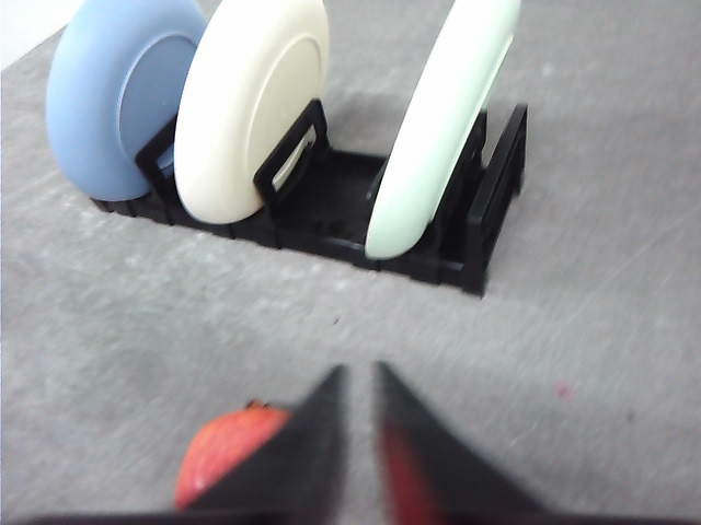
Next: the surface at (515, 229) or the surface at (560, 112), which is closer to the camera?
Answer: surface at (515, 229)
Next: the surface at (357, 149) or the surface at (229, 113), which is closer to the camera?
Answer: surface at (229, 113)
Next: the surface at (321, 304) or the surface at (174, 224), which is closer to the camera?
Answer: surface at (321, 304)
